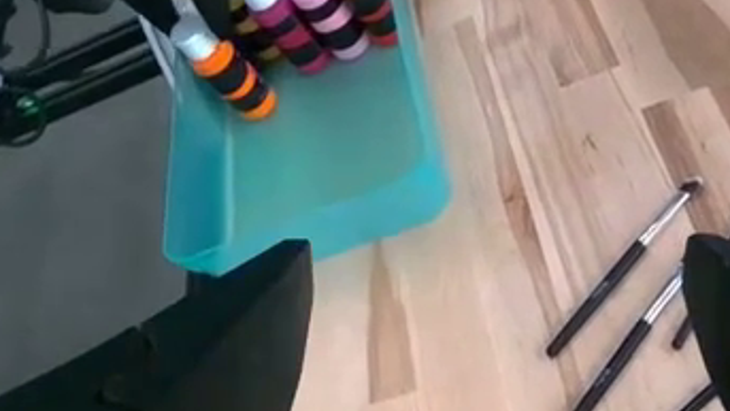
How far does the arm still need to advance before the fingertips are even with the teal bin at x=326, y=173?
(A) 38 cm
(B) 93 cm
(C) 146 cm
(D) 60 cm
(A)
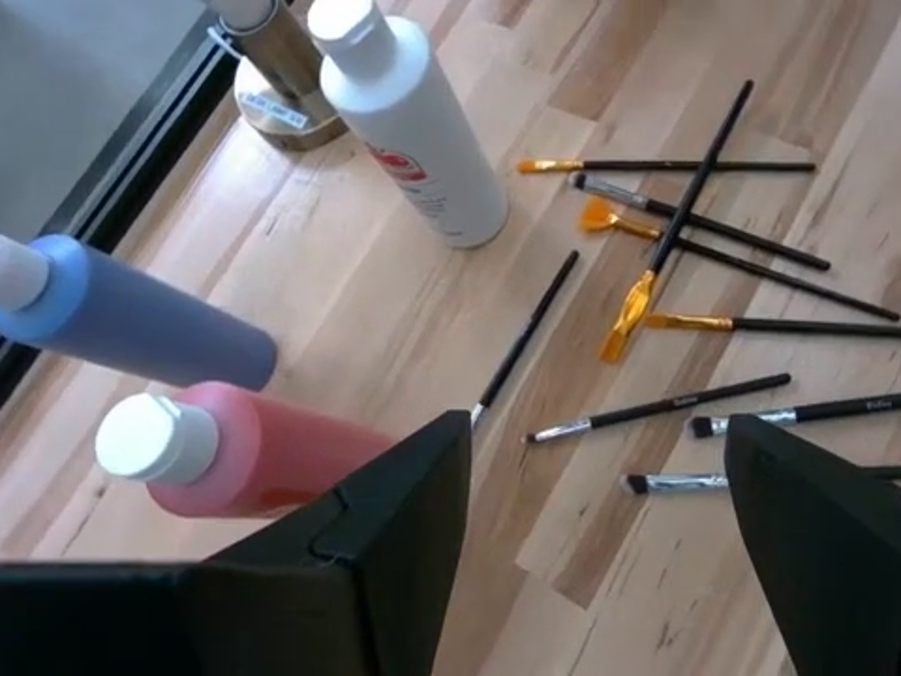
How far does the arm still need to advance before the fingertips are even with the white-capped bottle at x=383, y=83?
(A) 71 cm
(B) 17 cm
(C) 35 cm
(B)
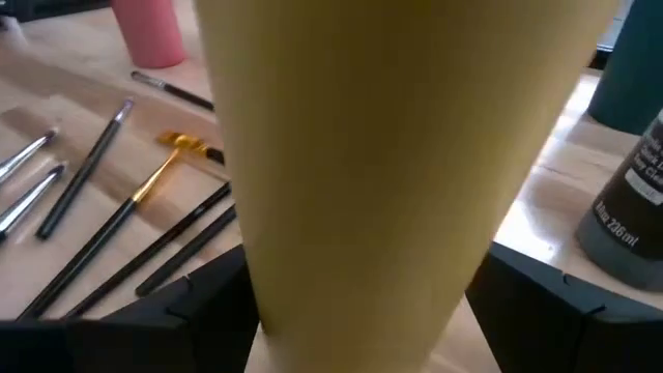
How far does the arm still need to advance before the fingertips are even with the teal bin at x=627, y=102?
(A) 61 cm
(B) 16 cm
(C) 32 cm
(B)
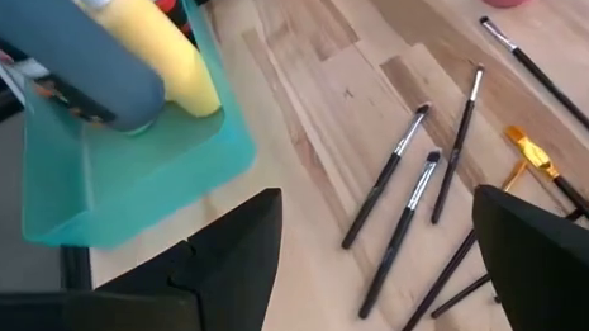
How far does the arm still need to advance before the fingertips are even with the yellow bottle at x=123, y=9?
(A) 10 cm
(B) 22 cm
(B)
